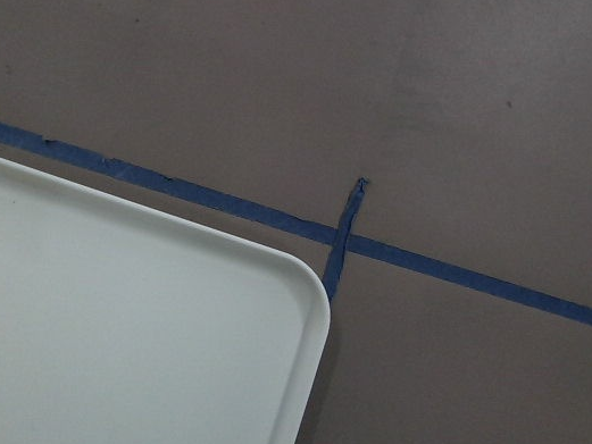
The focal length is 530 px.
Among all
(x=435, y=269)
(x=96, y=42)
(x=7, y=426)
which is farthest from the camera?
(x=435, y=269)

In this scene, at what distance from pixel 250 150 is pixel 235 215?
37mm

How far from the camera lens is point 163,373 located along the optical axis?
0.893 ft

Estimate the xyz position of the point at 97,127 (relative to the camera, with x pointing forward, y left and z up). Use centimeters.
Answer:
(27.7, 10.5, 5.0)

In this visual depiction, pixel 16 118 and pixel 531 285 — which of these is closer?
pixel 16 118

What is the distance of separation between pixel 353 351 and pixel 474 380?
7.3 cm

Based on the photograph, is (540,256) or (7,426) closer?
(7,426)

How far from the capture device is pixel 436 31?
0.315 metres

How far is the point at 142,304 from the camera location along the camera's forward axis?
0.896 ft

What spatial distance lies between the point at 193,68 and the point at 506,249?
20.8 centimetres

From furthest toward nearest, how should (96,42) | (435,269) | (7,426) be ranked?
(435,269) > (96,42) > (7,426)

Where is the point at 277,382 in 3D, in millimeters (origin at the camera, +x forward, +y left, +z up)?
(281, 10, -84)

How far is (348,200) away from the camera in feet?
0.977

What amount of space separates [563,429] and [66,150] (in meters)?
0.319

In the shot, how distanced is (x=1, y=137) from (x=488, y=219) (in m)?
0.270

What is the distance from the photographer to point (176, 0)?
0.289m

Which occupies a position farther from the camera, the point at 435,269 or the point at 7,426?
the point at 435,269

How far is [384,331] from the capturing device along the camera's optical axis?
29.6cm

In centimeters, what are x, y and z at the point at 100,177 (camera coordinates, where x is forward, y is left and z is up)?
(27.6, 10.2, 2.3)

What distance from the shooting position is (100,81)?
0.279 metres

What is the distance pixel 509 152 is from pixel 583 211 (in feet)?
0.195

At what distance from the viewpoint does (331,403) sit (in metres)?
0.288

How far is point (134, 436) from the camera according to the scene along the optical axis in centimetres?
26.8
